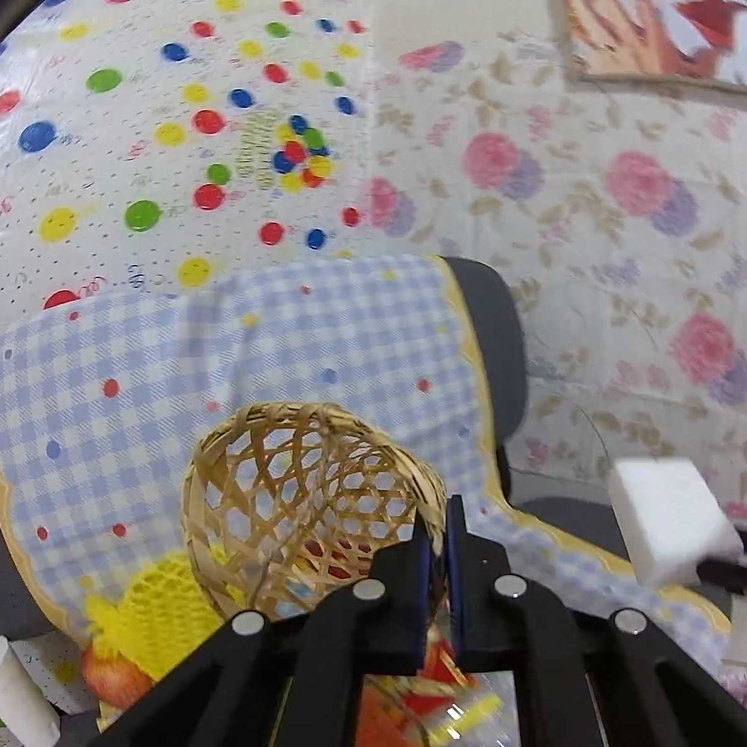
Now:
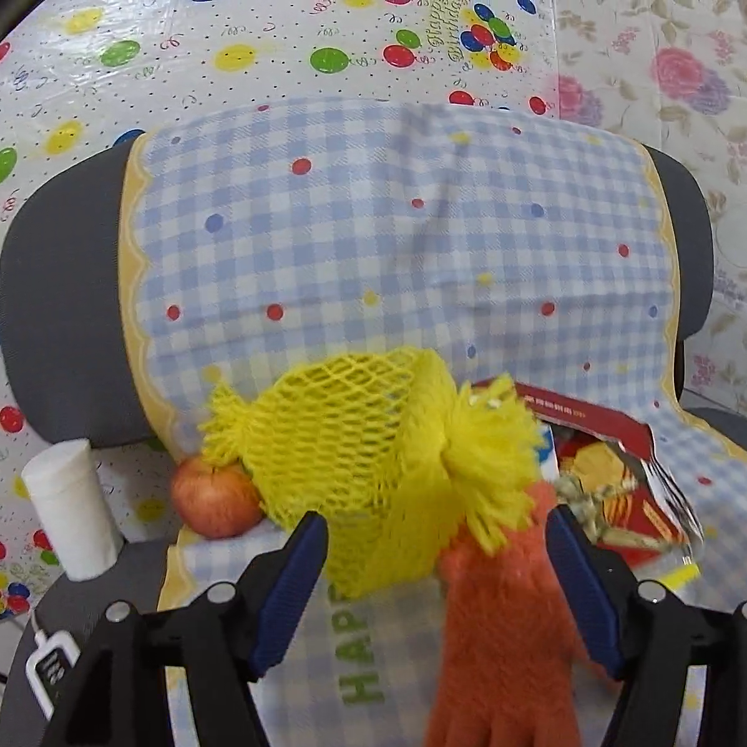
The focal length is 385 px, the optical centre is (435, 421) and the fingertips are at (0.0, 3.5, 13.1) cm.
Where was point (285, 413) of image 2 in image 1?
[142, 615]
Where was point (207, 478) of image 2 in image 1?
[108, 666]
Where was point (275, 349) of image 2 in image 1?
[128, 559]
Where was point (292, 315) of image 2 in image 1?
[133, 531]
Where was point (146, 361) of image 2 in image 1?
[32, 574]
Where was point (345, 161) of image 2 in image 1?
[145, 379]
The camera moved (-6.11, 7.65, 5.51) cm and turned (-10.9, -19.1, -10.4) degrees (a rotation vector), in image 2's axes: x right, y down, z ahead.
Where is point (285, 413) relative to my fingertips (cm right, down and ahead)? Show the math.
Match in image 1: (142, 615)
Lens distortion: too large to triangulate
Depth by eye ~ 24.7 cm
Right of the camera ~ -10.2 cm
Down from the camera ~ -0.6 cm
Offset = (right, down, depth) - fingertips = (-10.2, -0.6, 24.7) - (0.0, 3.5, 13.1) = (-10.2, -4.1, 11.6) cm
Between the fingers? no
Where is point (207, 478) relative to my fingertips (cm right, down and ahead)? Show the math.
Match in image 1: (108, 666)
Lens distortion: too large to triangulate
Depth by eye ~ 26.1 cm
Right of the camera ~ -17.8 cm
Down from the camera ~ 4.4 cm
Offset = (right, down, depth) - fingertips = (-17.8, 4.4, 26.1) - (0.0, 3.5, 13.1) = (-17.8, 0.9, 13.0) cm
Between the fingers? no
